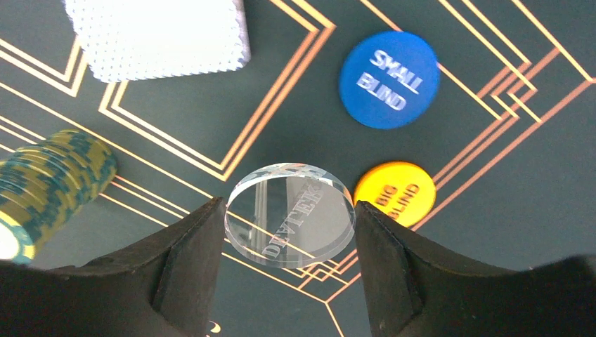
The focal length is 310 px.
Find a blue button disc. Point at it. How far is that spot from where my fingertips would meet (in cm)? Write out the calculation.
Where the fingertips would meet: at (289, 205), depth ≈ 14.9 cm
Blue button disc: at (390, 76), depth ≈ 14.9 cm
Forward = object depth - fingertip depth = 14.9 - 14.9 = 0.0 cm
Right of the fingertips ≈ 4.9 cm
Down from the fingertips ≈ -6.3 cm
Straight-line distance = √(forward² + right² + down²) = √(0.0² + 4.9² + (-6.3)²) = 8.0 cm
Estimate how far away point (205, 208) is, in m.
0.13
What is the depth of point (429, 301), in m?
0.07
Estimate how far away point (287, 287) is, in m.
0.24
